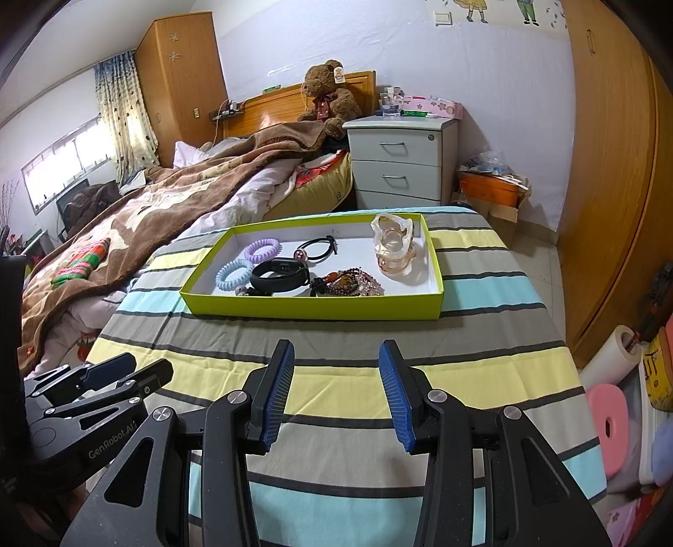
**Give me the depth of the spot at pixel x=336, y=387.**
0.189 metres

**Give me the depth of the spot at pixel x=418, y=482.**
0.123 metres

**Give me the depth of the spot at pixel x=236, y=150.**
1.181 metres

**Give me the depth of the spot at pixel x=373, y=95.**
1.077 metres

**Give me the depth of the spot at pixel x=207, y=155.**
1.463 metres

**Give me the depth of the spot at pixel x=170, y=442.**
0.053 metres

